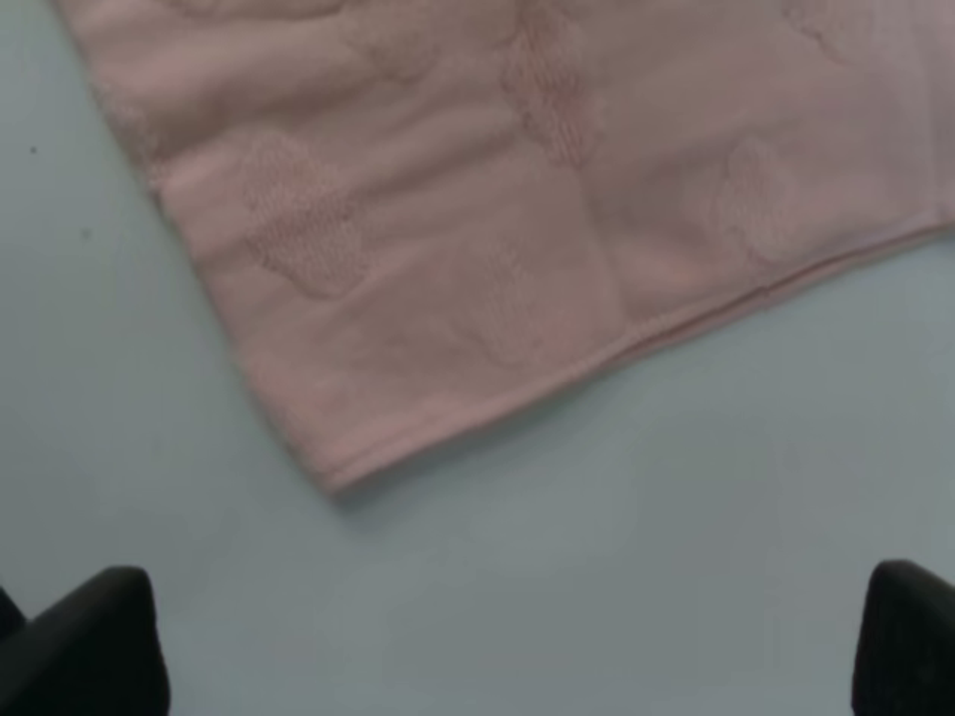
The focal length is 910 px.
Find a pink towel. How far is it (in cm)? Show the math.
Location: (445, 208)
Endpoints: (187, 245), (910, 245)
Size in the image = 910 - 187 = 723 px
True size ≈ 22.8 cm
Distance = focal length * true size / size in the image = 910 * 22.8 / 723 = 28.7 cm
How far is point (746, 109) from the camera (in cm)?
28.1
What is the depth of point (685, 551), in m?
0.32
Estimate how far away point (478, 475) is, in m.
0.30
